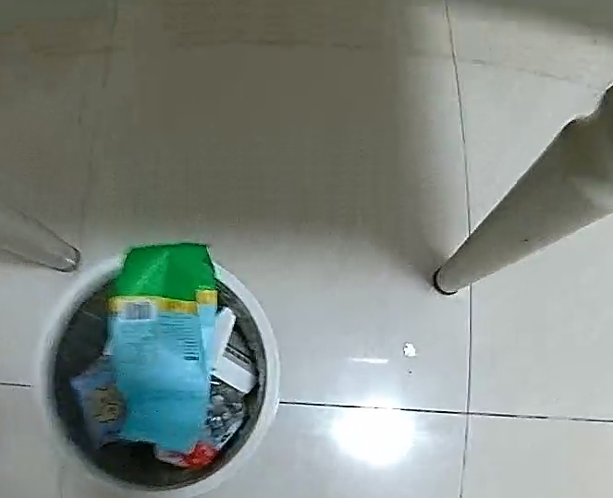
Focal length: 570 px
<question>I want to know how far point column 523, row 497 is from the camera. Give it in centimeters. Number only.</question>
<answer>57.1</answer>
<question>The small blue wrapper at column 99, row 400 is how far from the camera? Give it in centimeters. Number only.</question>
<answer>54.6</answer>
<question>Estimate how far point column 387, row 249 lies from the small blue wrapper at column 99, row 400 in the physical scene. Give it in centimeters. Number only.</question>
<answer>35.4</answer>
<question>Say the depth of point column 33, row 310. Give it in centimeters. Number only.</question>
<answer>60.7</answer>
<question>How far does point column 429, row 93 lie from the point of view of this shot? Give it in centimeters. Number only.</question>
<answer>68.9</answer>
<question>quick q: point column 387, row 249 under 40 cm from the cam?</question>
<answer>No</answer>
